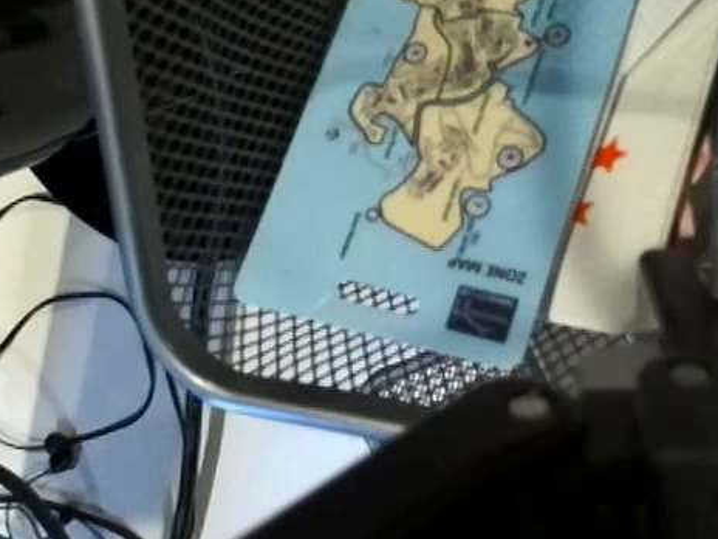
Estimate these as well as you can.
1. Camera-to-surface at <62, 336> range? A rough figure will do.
55 cm.
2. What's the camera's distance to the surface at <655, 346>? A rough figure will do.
14 cm.
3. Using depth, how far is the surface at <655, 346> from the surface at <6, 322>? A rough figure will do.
47 cm.
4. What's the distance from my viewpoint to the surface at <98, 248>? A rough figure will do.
52 cm.
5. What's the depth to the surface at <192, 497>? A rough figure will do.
56 cm.
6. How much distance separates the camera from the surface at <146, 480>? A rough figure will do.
56 cm.
